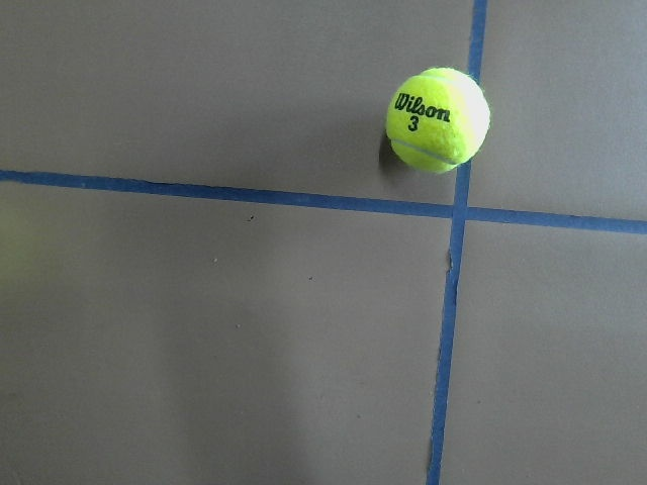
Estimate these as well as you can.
What's the z-distance of the ball near <437, 120> from the camera (inches)? 11.5 in.
please estimate depth for the point at <192, 111>
Report lengths in inches. 13.9 in.
From where this photo was taken, how far away is the point at <77, 247> (inches)? 14.1 in.
